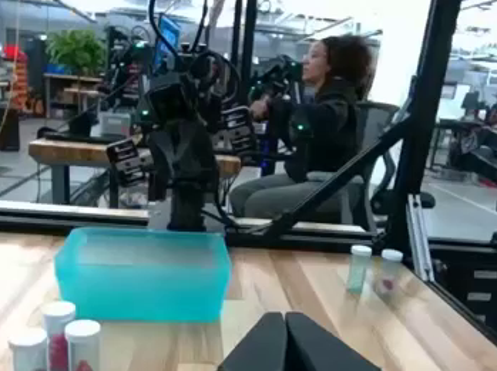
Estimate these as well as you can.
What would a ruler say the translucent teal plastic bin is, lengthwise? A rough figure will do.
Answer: 0.18 meters.
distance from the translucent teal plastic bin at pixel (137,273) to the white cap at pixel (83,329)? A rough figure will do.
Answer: 0.13 meters.
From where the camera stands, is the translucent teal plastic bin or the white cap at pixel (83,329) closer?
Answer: The white cap.
